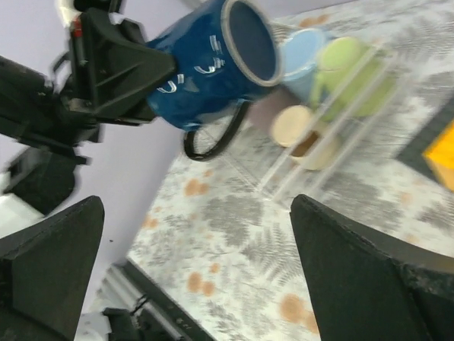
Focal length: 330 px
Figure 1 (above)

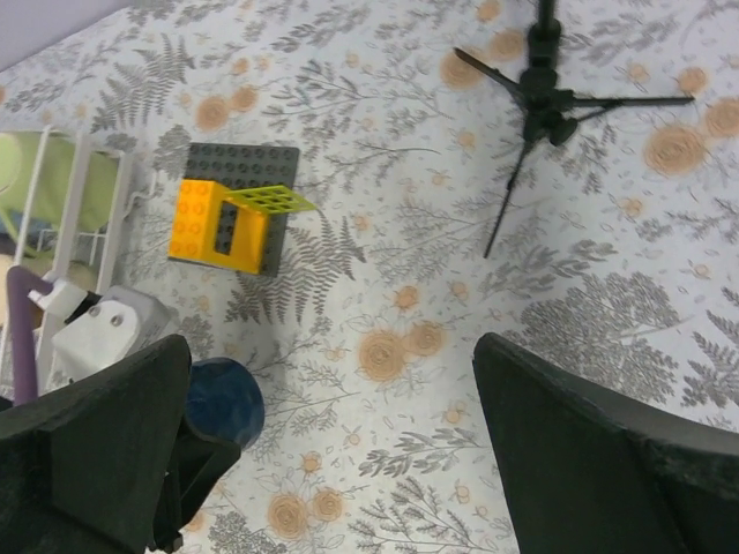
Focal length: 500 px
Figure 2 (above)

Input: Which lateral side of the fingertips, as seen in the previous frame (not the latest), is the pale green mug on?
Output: right
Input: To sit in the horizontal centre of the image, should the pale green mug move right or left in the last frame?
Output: right
